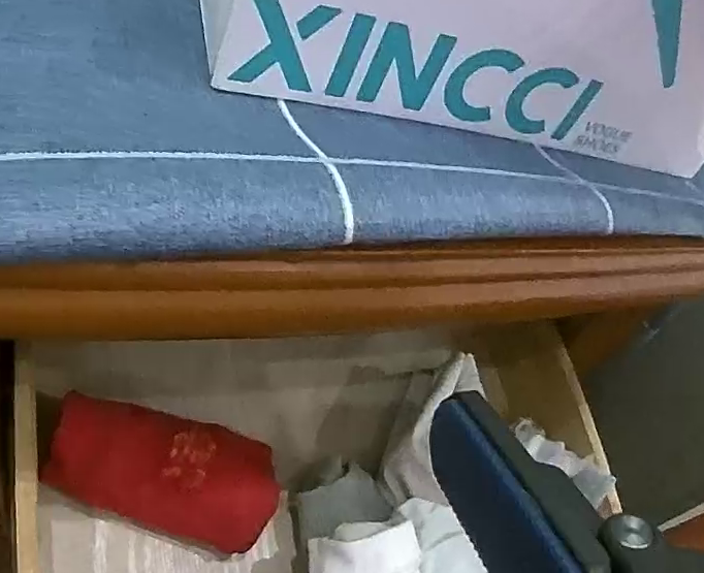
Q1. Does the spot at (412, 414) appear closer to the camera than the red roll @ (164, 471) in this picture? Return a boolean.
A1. false

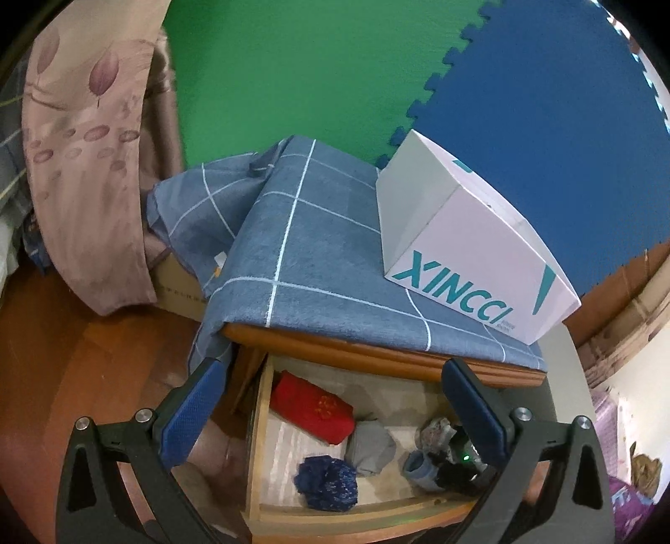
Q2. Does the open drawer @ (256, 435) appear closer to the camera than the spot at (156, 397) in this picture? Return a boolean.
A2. true

